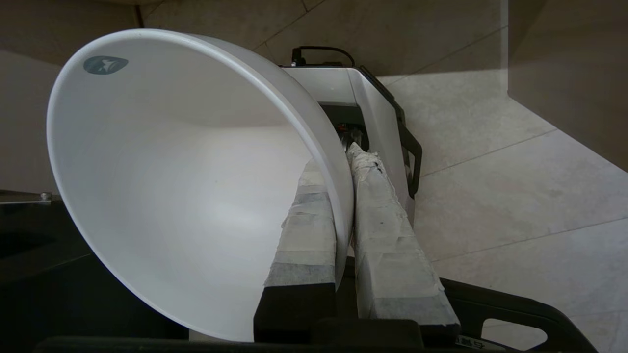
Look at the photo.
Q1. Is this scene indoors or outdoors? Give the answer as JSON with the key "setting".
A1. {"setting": "indoors"}

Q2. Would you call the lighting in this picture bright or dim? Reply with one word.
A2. Dim

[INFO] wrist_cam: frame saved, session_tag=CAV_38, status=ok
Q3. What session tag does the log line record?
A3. CAV_38

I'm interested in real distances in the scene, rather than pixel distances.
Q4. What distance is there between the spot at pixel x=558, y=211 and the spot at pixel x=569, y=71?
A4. About 727 mm

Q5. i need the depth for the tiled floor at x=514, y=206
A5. About 1041 mm

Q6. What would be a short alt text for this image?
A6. Gripper holding a white bowl

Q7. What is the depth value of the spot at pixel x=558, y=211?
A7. About 1008 mm

